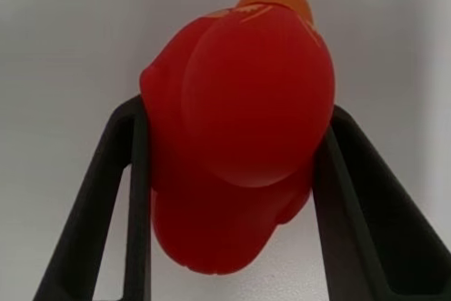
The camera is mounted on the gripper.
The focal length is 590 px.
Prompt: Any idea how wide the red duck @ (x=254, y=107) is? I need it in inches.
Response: 1.3

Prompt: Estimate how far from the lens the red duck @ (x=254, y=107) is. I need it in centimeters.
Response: 10.0

